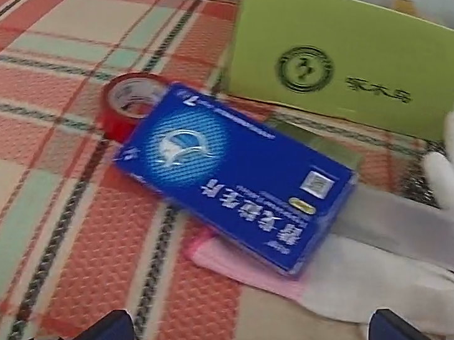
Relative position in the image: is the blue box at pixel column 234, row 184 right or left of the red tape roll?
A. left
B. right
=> B. right
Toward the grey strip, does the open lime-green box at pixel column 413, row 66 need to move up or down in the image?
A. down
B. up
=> A. down
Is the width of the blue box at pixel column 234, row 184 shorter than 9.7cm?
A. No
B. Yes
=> B. Yes
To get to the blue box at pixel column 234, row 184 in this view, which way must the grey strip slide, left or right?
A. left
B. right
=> A. left
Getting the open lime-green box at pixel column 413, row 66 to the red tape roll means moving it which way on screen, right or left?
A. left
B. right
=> A. left
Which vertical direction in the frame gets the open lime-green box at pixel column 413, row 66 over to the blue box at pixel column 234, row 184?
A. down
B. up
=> A. down
